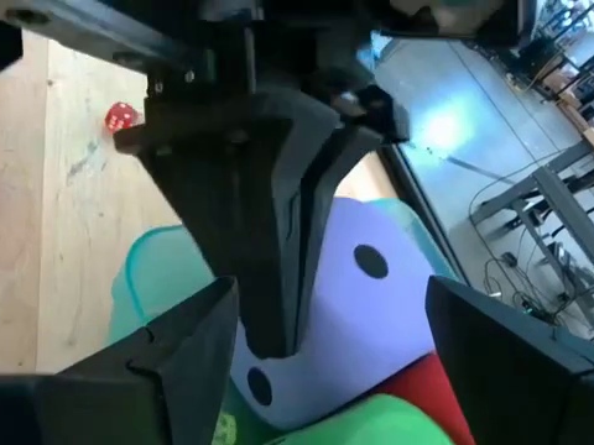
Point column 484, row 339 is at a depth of 0.078 metres.
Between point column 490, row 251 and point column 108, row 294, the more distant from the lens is point column 490, row 251.
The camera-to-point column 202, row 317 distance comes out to 0.077 metres.
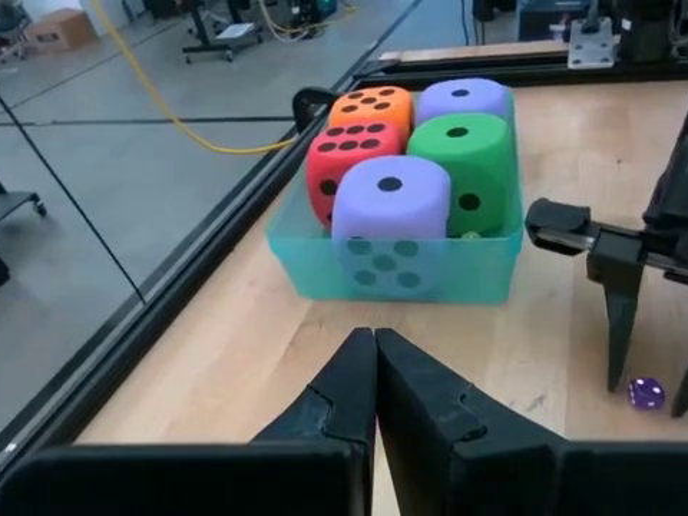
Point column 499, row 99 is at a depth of 0.406 metres.
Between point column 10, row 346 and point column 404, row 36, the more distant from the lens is point column 404, row 36.
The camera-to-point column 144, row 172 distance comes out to 2.570 metres.
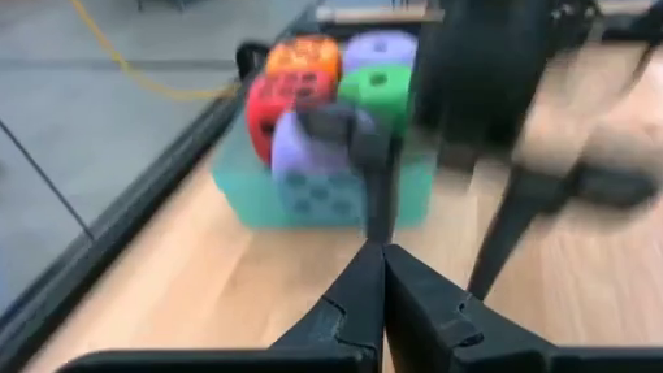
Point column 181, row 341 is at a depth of 0.295 metres.
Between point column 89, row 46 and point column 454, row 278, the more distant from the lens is point column 89, row 46.
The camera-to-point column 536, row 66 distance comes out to 0.154 metres.
